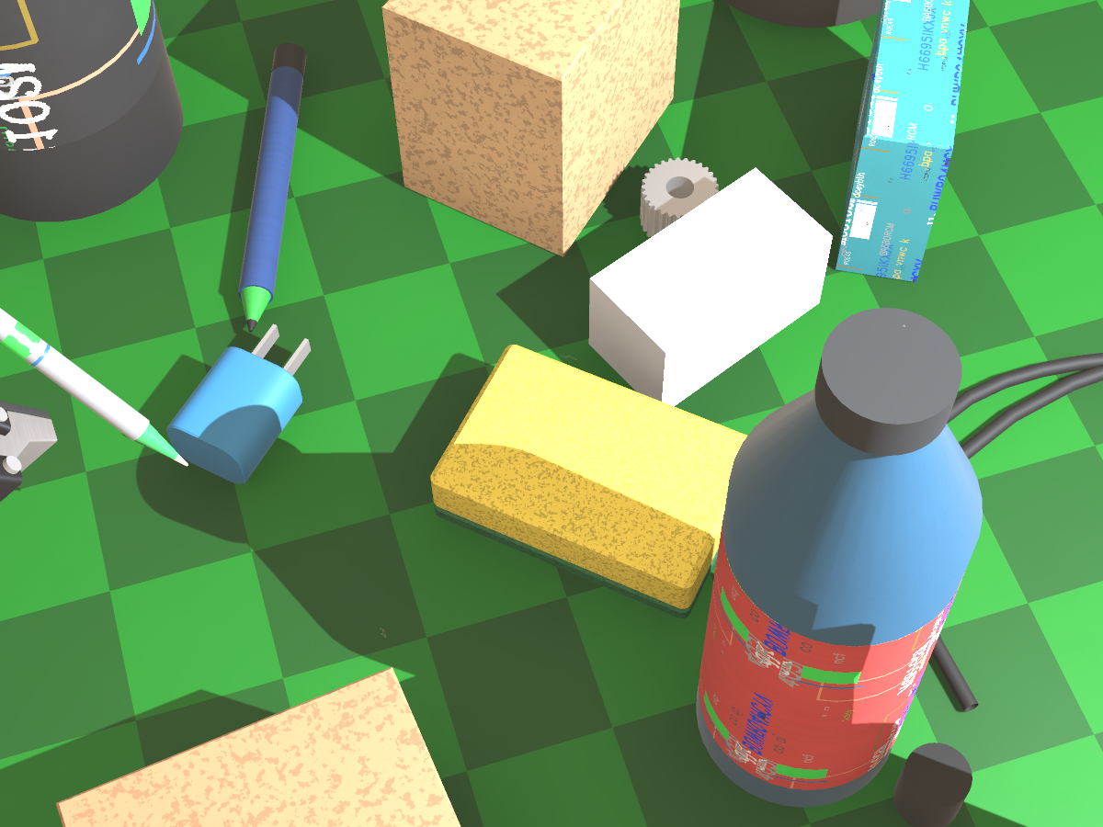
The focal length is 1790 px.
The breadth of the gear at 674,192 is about three centimetres.
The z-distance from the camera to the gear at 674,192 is sixty-four centimetres.
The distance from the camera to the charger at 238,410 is fifty-eight centimetres.
